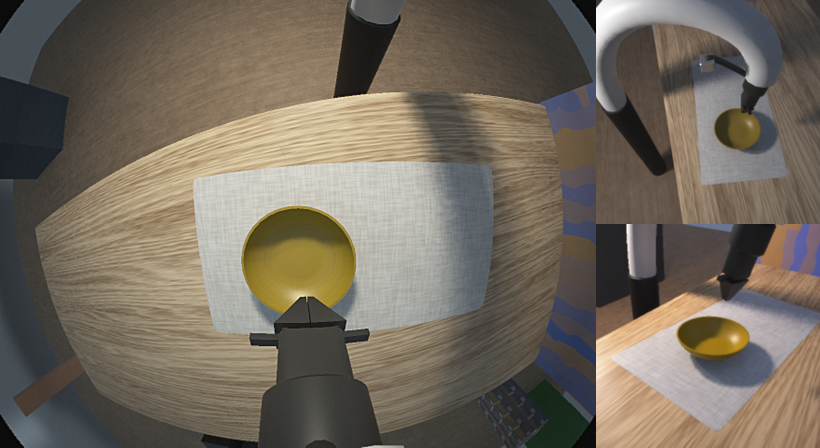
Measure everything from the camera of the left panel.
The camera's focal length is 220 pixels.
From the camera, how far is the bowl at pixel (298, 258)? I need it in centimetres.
28.2
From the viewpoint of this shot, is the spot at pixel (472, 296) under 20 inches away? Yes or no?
Yes
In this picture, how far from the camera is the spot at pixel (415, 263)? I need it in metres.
0.274
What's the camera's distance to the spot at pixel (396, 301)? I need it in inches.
11.1
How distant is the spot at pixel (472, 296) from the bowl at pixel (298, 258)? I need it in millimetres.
299
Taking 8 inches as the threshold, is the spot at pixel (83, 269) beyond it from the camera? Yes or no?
Yes
